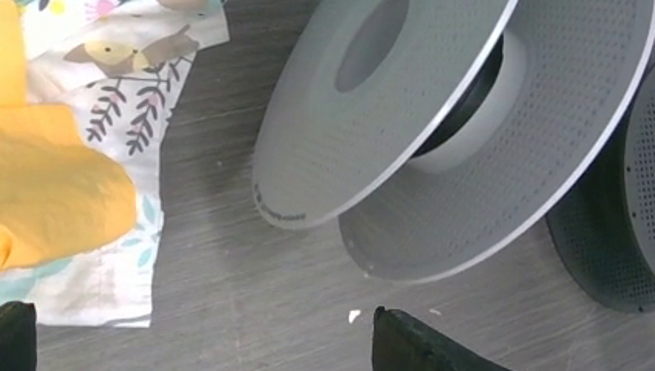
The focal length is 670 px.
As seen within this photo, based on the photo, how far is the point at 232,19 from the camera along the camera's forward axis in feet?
1.351

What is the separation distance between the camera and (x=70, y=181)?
29.3 centimetres

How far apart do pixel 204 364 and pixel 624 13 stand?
271 mm

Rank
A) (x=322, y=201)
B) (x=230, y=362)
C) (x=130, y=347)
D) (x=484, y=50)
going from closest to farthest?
(x=484, y=50) → (x=322, y=201) → (x=130, y=347) → (x=230, y=362)

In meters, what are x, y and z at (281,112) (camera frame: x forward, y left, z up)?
(0.356, 0.025, 0.038)

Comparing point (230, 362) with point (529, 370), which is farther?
point (529, 370)

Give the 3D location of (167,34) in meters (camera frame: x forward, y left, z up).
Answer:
(0.379, 0.092, 0.086)

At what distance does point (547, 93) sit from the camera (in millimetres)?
314

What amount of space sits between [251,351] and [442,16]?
22.2 centimetres

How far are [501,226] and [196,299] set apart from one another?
0.174 m

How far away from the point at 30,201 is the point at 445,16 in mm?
183

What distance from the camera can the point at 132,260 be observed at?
35.7 cm

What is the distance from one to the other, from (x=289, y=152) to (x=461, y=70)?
100 mm

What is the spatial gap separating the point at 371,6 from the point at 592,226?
299 mm

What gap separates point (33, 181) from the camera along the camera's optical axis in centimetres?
28.0

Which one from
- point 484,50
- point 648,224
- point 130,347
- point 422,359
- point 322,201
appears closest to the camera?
point 422,359

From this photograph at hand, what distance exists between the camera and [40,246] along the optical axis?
0.824 ft

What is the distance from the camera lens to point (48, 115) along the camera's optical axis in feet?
1.090

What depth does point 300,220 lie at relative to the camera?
300mm

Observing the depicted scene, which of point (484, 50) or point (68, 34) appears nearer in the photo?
point (484, 50)

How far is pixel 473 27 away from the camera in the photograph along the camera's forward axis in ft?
0.862

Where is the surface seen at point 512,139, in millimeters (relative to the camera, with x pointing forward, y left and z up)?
(316, -80, 19)

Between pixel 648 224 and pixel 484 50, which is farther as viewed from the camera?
pixel 648 224
